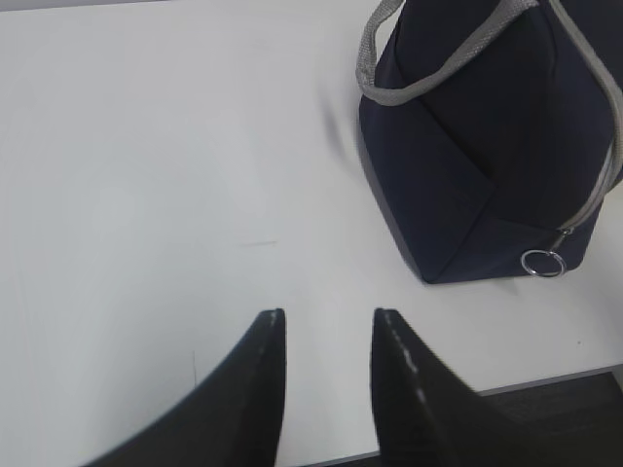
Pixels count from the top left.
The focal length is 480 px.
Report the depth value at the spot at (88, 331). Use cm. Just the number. 42.5
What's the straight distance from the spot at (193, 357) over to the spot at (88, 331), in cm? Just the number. 10.0
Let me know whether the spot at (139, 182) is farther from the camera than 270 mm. yes
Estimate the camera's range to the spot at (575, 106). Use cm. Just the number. 30.2
